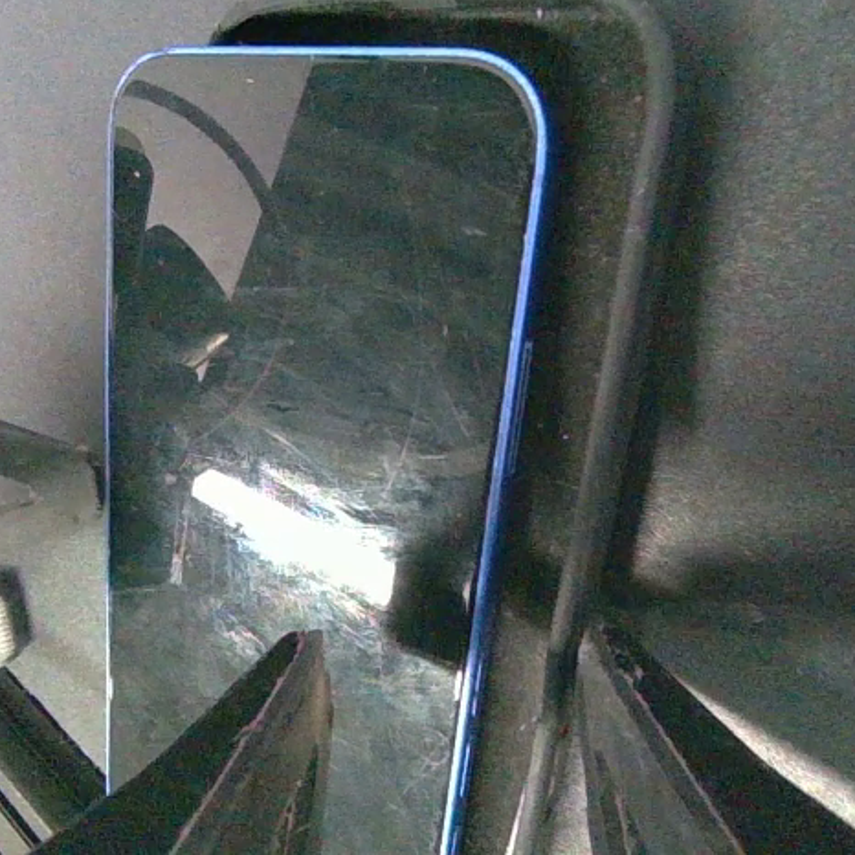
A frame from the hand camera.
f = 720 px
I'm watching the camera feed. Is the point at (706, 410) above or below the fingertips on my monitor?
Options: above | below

above

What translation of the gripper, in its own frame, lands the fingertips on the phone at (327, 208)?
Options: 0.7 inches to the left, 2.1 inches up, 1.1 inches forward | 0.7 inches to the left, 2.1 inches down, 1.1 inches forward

0.7 inches to the left, 2.1 inches up, 1.1 inches forward

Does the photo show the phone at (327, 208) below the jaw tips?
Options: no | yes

no

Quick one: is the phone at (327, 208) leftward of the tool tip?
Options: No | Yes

Yes

